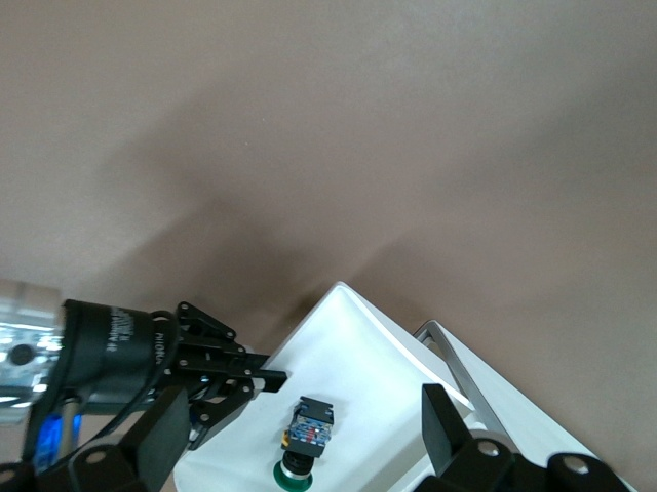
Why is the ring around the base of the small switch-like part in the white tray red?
It's green, not red.
Judging from the image, how far is the button seen at (306,440) from the point at (35,326)?
235 mm
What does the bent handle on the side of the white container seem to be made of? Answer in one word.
Metal
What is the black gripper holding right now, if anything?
Nothing that can be seen.
How far does the button seen at (306,440) lie from the point of view of this shot?
356 mm
